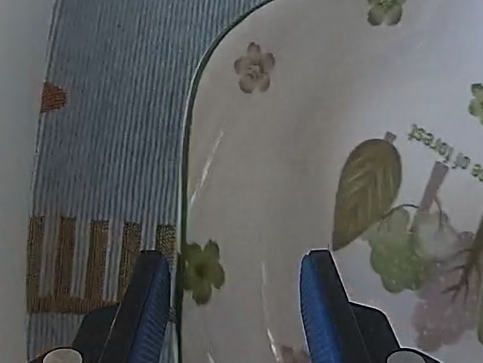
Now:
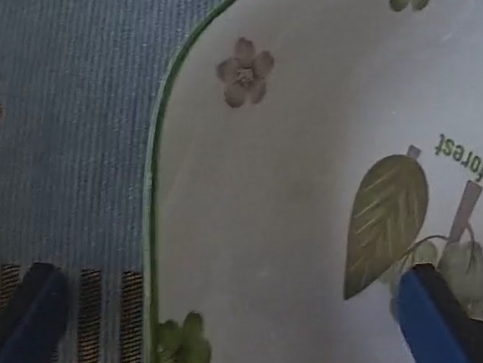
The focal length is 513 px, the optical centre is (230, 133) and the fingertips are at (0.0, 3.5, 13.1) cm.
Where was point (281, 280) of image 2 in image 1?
[281, 231]
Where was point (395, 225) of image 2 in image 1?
[374, 194]
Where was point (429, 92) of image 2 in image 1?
[403, 89]
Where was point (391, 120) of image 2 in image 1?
[372, 110]
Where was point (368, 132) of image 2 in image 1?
[352, 119]
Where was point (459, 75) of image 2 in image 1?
[428, 77]
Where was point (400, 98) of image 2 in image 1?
[380, 93]
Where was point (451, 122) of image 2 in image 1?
[422, 114]
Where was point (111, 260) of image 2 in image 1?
[149, 216]
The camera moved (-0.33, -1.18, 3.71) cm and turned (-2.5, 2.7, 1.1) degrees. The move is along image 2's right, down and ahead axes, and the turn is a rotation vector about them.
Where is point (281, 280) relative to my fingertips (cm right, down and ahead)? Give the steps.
Match in image 1: (281, 231)
Lens distortion: small
Corrected for the turn = (281, 231) rotated by (2.5, -2.7, -1.1) degrees = (258, 207)
Shift in y = 207 − 280 = -73 px
Pixels from centre = 207 − 133 = 74 px
Depth = (focal length × move down − pixels from centre × move ahead) ÷ shift = (513 × (-1.18) − 74 × 3.71) ÷ (-73) = (-605.34 − 274.54) ÷ (-73) = -879.88 ÷ (-73) = 12.1 cm
Right of the camera = (x − centre x) × depth ÷ focal length = (281 − 230) × 12.1 ÷ 513 = 1.2 cm
Down from the camera = (y − centre y) × depth ÷ focal length = (280 − 133) × 12.1 ÷ 513 = 3.5 cm
Offset = (right, down, depth) − fingertips = (1.2, 3.5, 12.1) − (0.0, 3.5, 13.1) = (1.2, 0.0, -1.0) cm
Would closing now pinch that exact spot? yes
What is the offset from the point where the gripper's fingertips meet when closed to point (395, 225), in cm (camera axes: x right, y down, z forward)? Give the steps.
Match in image 1: (374, 194)
Lens distortion: small
Corrected for the turn = (374, 194) rotated by (2.5, -2.7, -1.1) degrees = (349, 168)
Shift in y = 168 − 225 = -57 px
Pixels from centre = 168 − 133 = 35 px
Depth = (focal length × move down − pixels from centre × move ahead) ÷ shift = (513 × (-1.18) − 35 × 3.71) ÷ (-57) = (-605.34 − 129.85) ÷ (-57) = -735.19 ÷ (-57) = 12.9 cm
Right of the camera ≈ 4.4 cm
Down from the camera ≈ 2.4 cm
Offset = (right, down, depth) − fingertips = (4.4, 2.4, 12.9) − (0.0, 3.5, 13.1) = (4.4, -1.1, -0.2) cm
Would closing now pinch that exact spot? maybe
